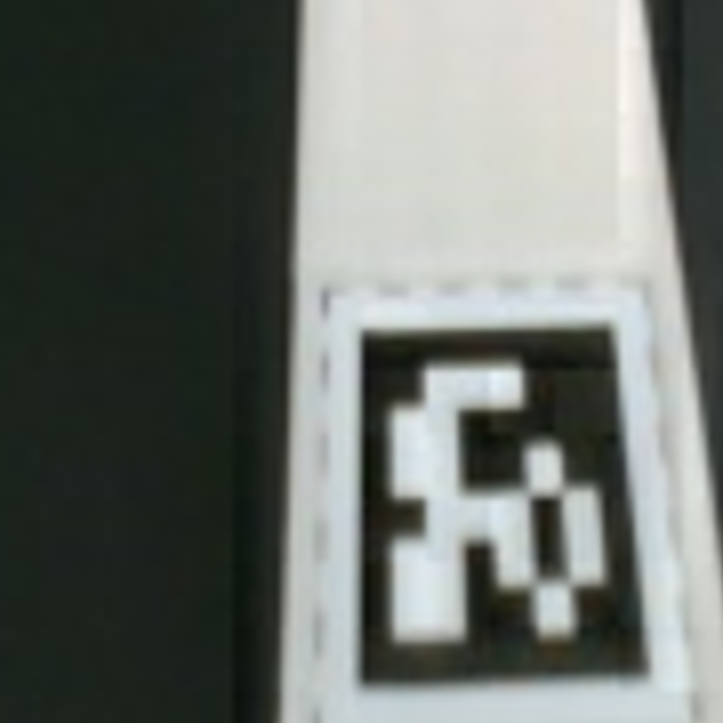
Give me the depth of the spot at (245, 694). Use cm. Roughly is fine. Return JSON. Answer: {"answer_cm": 19}
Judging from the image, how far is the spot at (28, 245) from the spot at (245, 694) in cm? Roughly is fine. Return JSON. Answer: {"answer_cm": 5}
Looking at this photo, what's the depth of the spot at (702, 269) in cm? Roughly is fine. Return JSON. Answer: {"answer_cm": 19}
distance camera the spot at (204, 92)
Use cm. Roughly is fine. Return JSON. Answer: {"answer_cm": 21}
